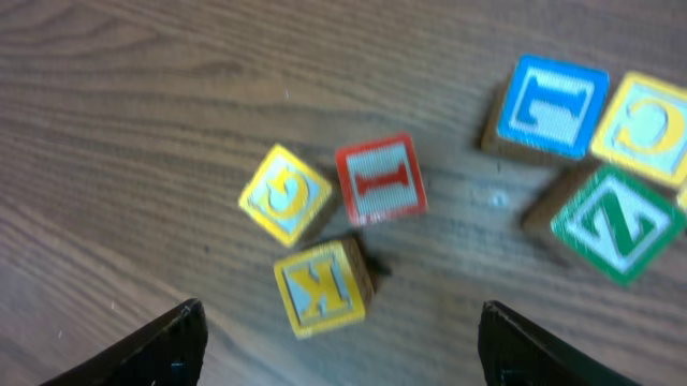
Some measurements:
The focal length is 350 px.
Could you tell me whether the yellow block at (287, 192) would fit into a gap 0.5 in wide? no
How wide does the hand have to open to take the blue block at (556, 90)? 1.2 in
